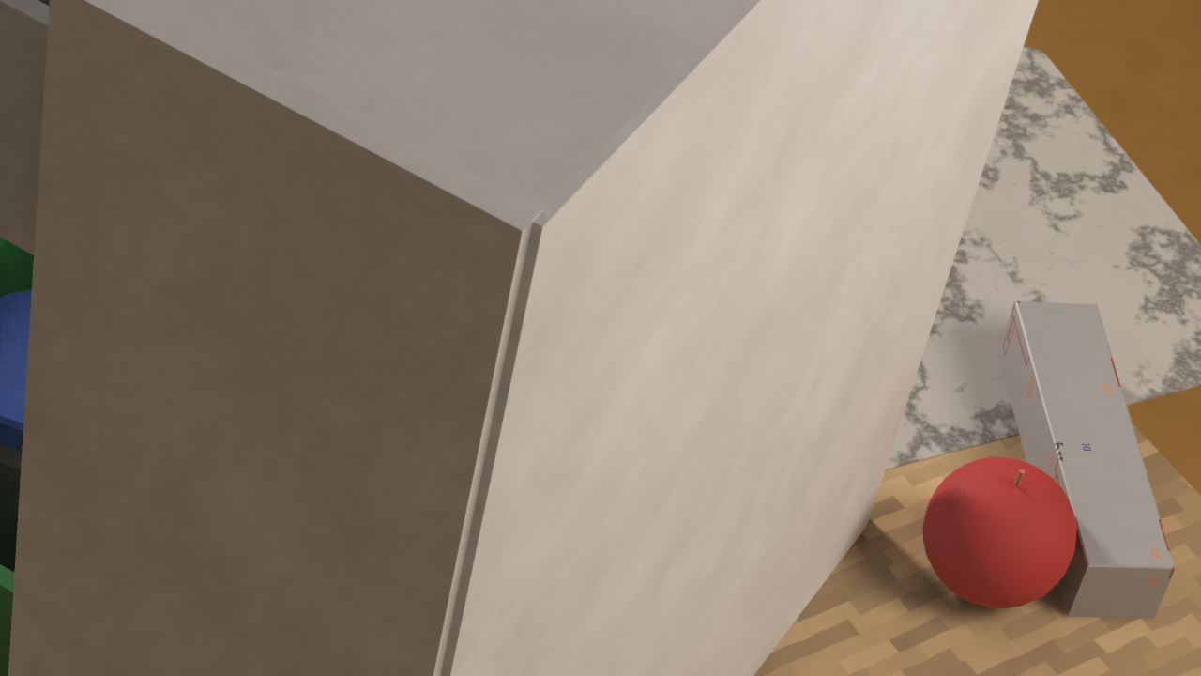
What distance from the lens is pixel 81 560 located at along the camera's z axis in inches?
46.50

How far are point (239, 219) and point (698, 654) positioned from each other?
0.493 metres

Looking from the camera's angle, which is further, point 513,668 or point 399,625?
point 513,668

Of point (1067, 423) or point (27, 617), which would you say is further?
point (1067, 423)

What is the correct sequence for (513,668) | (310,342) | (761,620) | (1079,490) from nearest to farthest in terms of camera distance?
(310,342)
(513,668)
(761,620)
(1079,490)

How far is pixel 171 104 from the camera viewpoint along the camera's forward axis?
102.0cm

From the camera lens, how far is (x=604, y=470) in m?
1.173

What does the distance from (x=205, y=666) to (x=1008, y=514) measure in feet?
1.818

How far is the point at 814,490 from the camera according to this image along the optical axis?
1527mm

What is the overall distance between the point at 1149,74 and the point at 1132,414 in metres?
0.441

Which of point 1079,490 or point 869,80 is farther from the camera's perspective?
point 1079,490

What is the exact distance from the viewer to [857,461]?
1.585 metres

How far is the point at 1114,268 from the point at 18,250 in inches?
27.57

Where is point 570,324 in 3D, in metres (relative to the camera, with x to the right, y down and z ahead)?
(-0.009, -0.004, 1.050)

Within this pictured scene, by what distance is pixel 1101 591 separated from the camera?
1656mm

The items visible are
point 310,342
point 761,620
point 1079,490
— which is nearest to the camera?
point 310,342

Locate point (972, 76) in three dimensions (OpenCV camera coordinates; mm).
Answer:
(155, -109, 1406)

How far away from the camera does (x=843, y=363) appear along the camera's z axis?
1.451m

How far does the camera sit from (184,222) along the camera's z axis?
1048 mm

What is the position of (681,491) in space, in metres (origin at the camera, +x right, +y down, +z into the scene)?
(0.031, 0.059, 1.292)

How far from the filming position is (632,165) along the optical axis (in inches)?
40.47

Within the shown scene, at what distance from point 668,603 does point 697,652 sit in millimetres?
105

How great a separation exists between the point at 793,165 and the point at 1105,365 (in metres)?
0.576
